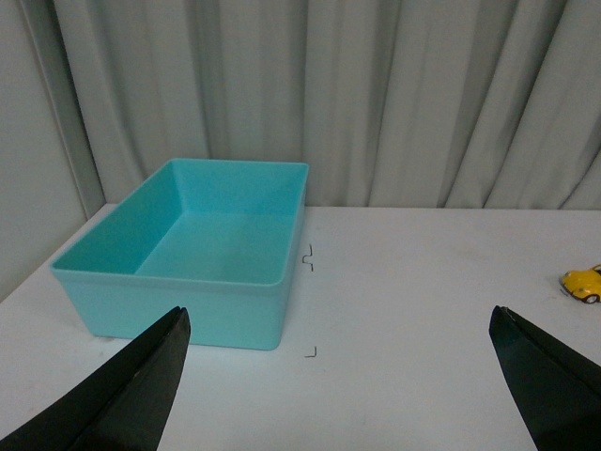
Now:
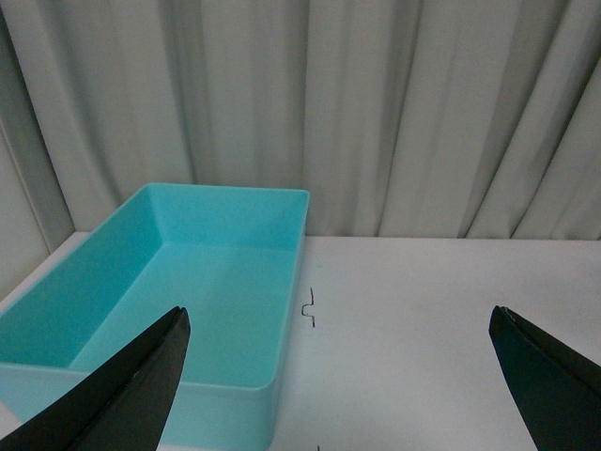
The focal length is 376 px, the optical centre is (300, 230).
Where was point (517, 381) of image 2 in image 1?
on the gripper
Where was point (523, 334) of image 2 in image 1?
on the gripper
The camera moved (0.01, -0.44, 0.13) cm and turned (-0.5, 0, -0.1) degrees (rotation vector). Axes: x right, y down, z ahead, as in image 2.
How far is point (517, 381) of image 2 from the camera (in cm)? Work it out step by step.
In image 1: it moves with the camera, so can't triangulate
Depth by eye ≈ 9.0 cm
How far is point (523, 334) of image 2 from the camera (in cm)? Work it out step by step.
In image 1: it moves with the camera, so can't triangulate
Depth by eye ≈ 8.8 cm
